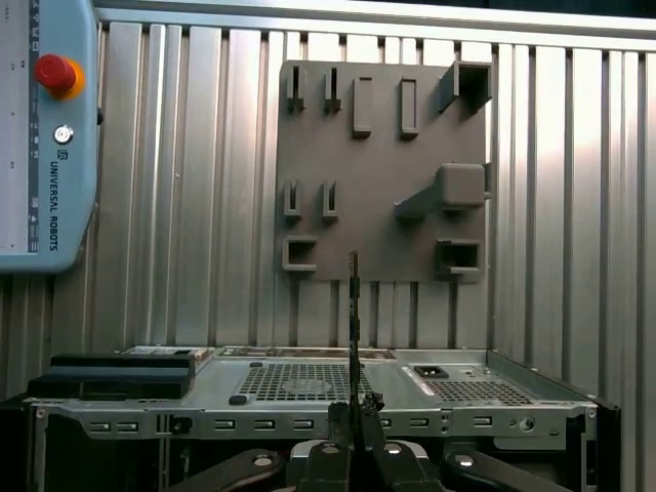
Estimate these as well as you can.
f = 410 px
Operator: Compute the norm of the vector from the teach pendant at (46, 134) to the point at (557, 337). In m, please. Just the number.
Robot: 0.522
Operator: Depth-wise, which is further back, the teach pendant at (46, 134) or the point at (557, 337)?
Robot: point at (557, 337)
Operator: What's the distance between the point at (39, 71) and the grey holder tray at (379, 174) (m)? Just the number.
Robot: 0.308
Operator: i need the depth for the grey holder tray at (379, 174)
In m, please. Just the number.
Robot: 0.400
